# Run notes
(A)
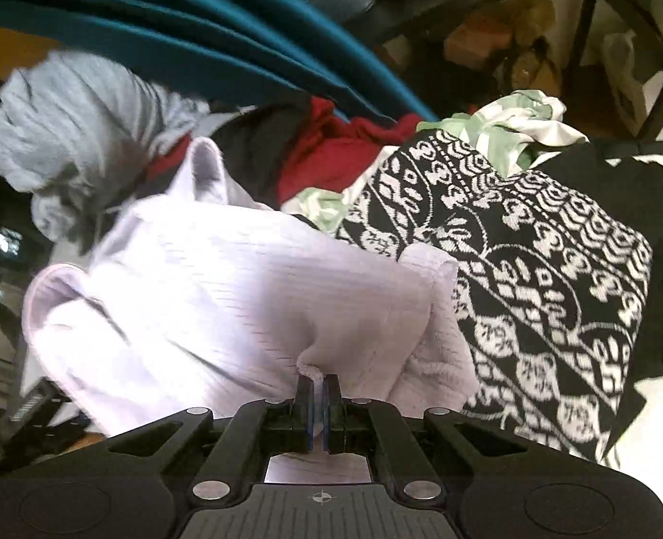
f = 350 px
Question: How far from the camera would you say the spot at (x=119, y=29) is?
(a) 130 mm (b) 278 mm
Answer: (b)

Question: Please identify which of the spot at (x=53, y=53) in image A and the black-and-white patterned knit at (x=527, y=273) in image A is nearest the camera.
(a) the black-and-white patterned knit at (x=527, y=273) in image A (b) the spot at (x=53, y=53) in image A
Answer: (a)

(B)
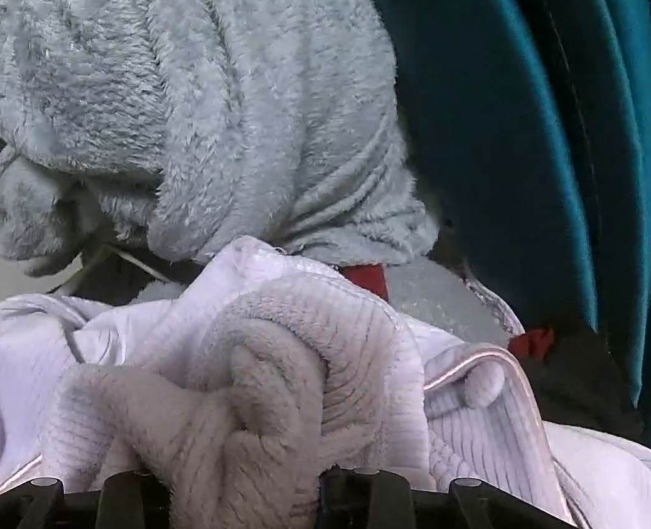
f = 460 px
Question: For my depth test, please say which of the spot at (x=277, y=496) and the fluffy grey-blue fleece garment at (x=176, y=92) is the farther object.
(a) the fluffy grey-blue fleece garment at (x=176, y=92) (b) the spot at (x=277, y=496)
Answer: (a)

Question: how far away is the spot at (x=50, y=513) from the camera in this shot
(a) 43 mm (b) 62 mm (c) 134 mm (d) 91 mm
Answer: (b)

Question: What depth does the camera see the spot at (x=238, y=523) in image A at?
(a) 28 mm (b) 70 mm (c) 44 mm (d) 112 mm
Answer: (c)

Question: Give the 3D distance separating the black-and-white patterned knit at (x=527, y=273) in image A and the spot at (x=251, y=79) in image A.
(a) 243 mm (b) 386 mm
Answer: (b)

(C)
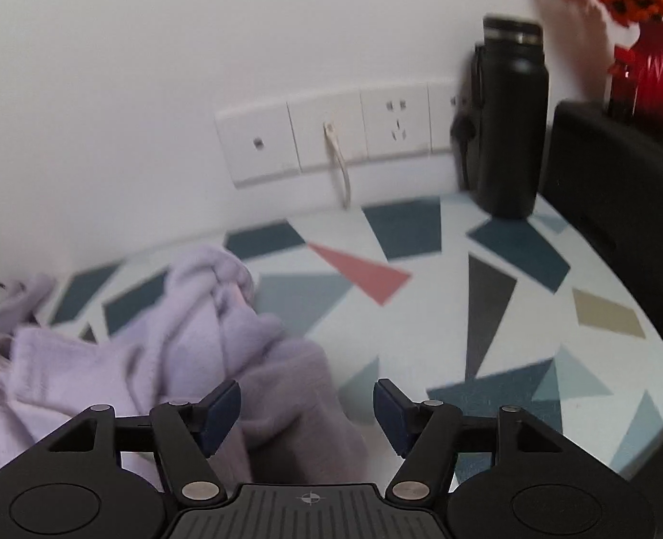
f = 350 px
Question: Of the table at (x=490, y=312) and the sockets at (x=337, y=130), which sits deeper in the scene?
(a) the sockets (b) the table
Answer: (a)

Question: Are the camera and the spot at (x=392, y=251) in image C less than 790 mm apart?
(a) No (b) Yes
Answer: (b)

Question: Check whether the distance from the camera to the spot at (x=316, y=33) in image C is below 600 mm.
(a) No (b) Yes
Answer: (b)

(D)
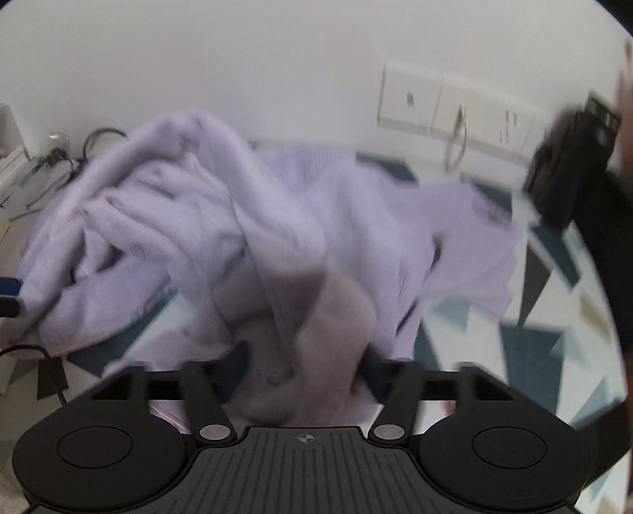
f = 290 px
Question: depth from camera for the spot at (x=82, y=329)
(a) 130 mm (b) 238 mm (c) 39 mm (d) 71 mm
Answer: (b)

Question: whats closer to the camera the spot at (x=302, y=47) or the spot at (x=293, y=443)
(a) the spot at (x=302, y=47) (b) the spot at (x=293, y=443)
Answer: (b)

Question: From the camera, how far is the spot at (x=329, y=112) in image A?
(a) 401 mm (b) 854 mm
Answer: (a)

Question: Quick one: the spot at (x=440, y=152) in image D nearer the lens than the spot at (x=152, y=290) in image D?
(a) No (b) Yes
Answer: (a)

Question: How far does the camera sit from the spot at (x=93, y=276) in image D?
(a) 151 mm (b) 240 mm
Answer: (b)

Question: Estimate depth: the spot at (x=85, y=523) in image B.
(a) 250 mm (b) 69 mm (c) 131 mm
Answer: (b)

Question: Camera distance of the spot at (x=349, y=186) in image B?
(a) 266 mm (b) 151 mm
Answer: (a)

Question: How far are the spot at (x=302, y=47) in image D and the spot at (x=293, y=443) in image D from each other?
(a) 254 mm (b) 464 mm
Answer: (b)

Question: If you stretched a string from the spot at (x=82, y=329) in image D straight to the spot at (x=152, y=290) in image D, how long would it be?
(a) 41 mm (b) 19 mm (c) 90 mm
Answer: (c)

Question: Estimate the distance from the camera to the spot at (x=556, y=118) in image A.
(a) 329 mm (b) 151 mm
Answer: (a)

